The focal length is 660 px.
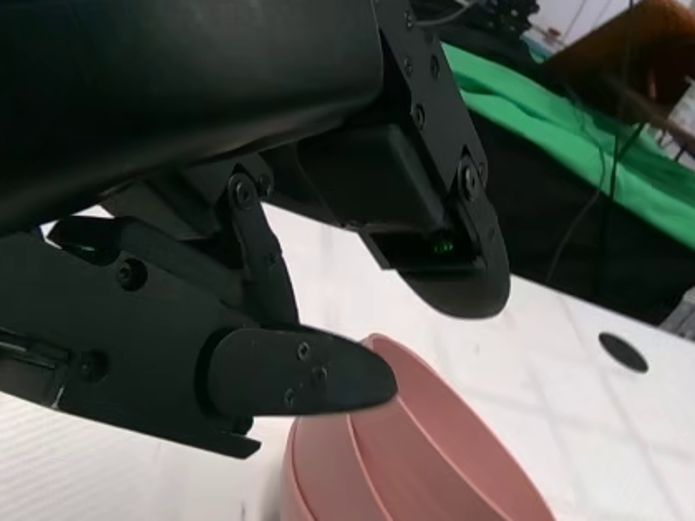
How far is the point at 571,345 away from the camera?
1.989ft

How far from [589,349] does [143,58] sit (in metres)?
0.616

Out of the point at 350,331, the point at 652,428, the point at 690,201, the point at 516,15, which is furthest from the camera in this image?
the point at 516,15

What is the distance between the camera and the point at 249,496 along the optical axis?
31.8 centimetres

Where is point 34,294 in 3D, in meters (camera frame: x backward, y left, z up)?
(-0.084, 0.039, -0.004)

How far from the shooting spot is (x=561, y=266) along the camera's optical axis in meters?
0.977

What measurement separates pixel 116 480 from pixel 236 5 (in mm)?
273

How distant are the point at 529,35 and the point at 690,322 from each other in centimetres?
67.1

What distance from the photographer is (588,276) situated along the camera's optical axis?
99.3 centimetres

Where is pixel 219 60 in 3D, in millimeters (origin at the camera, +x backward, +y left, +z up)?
(-70, 13, 21)

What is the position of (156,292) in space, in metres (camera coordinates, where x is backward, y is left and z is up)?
(-0.099, 0.028, -0.005)

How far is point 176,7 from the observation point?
0.216 ft

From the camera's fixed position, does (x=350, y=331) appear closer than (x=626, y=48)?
Yes

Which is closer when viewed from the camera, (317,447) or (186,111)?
(186,111)

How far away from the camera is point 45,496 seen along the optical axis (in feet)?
0.906

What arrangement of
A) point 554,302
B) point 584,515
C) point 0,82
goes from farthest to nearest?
point 554,302 → point 584,515 → point 0,82

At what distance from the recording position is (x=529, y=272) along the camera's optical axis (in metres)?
0.973

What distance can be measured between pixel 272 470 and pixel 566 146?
68.9 centimetres

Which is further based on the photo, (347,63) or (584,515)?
(584,515)

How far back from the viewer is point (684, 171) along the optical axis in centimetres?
107.5

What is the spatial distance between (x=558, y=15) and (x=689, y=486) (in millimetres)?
1568

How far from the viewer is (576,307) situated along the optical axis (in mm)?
686

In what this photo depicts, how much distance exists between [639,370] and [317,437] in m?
0.470
